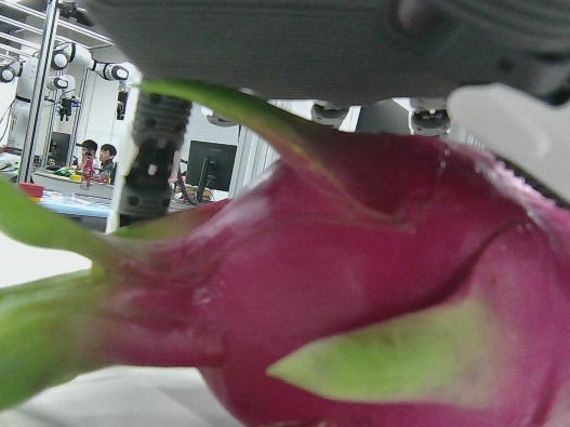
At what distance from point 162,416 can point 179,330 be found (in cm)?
6.8

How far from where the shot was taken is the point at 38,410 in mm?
145

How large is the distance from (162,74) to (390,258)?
5.8cm

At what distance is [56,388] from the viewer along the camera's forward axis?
16.0 cm

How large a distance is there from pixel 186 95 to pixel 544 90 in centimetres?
6.6

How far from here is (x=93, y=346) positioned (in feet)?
0.34

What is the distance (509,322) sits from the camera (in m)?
0.10

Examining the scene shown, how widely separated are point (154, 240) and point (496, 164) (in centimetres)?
7.9

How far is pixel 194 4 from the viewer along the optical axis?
0.260 feet

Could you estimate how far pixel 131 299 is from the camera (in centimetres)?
10.5

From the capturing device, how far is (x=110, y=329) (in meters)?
0.10

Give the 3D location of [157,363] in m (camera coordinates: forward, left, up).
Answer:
(0.104, 0.027, -0.032)

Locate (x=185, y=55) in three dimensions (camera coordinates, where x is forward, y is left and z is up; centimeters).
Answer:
(9.2, 1.8, 2.9)

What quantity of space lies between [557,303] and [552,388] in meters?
0.02

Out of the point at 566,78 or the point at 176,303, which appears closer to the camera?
the point at 566,78

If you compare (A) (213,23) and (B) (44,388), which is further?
(B) (44,388)

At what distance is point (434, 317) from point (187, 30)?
69 millimetres

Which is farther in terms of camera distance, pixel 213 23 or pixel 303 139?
pixel 303 139

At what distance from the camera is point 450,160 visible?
0.11 metres

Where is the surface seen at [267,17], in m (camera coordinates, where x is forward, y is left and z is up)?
(0.080, 0.003, 0.031)

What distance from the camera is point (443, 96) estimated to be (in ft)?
0.31
